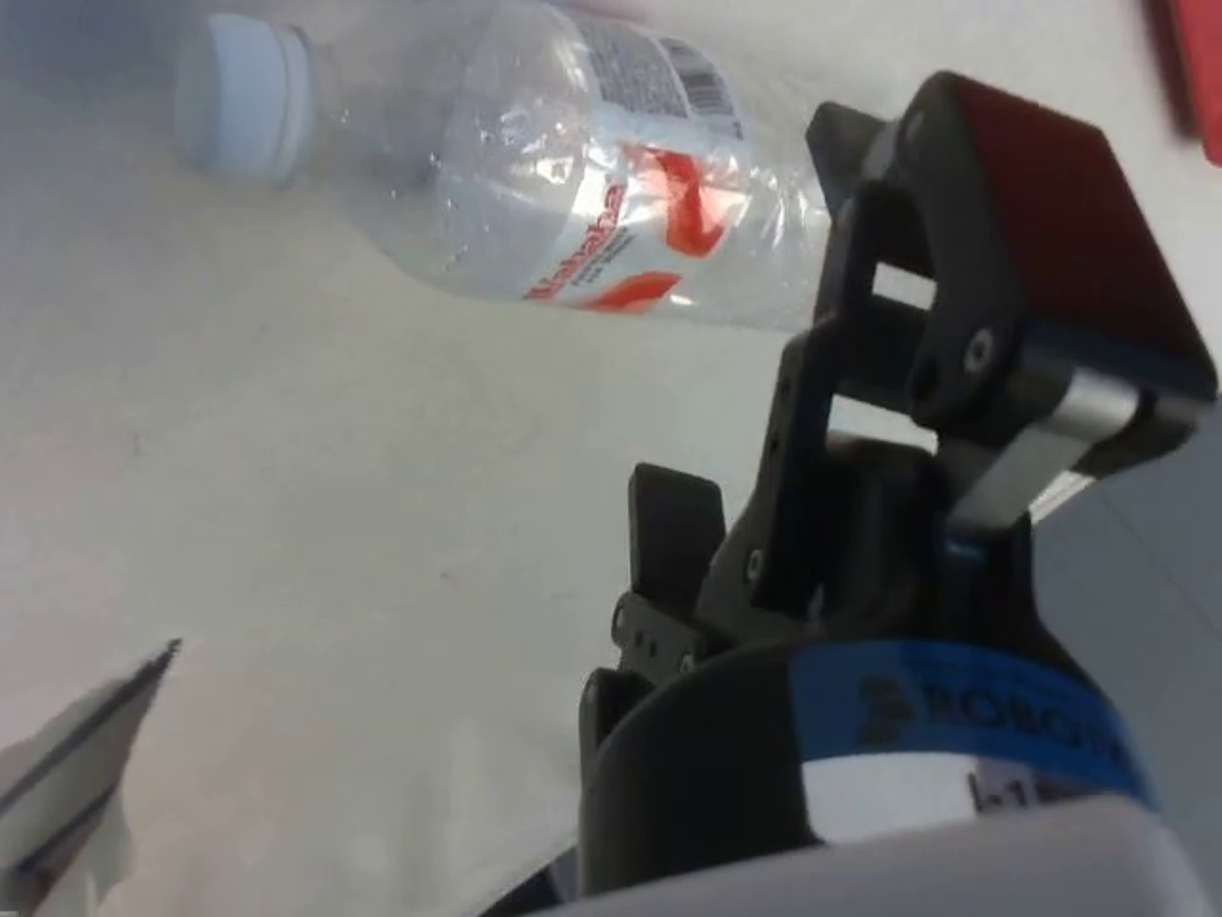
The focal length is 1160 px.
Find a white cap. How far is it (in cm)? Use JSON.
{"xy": [243, 85], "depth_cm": 22.7}
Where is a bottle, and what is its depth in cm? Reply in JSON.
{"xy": [524, 148], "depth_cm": 24.9}
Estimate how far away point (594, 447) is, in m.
0.444
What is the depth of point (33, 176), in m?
0.267
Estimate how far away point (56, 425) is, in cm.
32.5
